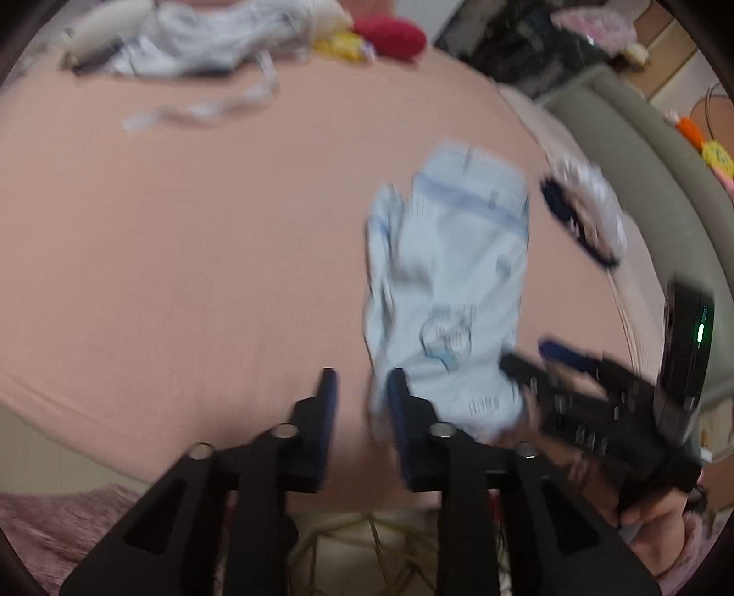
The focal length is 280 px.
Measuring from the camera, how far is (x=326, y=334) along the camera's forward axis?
14.5 centimetres

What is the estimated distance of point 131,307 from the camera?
0.107m

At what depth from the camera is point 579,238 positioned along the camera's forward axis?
1.280 feet

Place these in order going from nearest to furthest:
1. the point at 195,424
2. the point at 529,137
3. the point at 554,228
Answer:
the point at 195,424
the point at 554,228
the point at 529,137

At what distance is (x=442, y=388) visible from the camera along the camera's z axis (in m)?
0.147

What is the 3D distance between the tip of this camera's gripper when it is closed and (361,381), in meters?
0.013

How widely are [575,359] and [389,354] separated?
0.577ft

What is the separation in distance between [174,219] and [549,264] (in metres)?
0.378

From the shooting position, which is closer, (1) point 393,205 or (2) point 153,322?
(2) point 153,322

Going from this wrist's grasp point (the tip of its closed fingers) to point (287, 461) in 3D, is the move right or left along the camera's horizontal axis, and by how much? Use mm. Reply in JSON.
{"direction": "left", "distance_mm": 20}

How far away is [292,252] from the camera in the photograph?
15.7cm

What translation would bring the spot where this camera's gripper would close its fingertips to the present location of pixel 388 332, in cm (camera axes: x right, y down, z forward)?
(1.6, -1.9, 2.3)

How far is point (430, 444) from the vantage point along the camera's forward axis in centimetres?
7.4

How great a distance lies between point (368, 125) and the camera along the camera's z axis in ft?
0.829

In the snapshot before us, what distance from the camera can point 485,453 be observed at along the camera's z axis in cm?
6.9

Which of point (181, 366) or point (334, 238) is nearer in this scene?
point (181, 366)

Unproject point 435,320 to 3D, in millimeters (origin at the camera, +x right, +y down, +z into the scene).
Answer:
(43, 9, 160)

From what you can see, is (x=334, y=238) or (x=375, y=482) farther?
(x=334, y=238)

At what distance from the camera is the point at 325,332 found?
14.6cm

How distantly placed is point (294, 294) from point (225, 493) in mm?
105

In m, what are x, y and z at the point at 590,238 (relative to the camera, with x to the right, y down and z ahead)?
(0.424, -0.123, 0.384)

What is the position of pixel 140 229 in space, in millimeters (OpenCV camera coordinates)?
(-126, -43, 122)

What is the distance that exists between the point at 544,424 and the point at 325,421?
0.124 meters

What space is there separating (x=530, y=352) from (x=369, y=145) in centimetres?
23.6

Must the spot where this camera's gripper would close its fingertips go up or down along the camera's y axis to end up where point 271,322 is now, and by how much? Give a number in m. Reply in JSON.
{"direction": "up", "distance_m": 0.026}

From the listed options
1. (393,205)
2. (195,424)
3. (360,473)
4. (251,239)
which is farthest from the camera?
(393,205)

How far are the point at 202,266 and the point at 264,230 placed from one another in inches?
1.68
